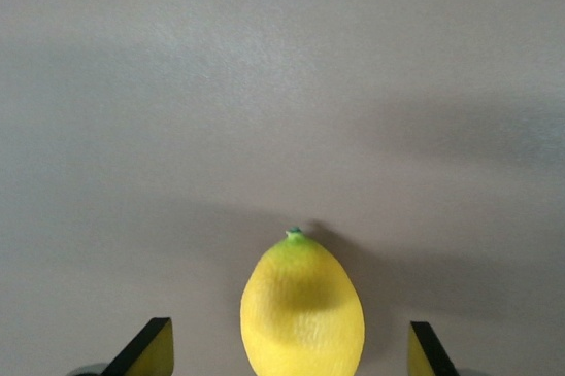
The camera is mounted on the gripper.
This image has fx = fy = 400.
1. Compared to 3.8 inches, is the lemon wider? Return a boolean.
false
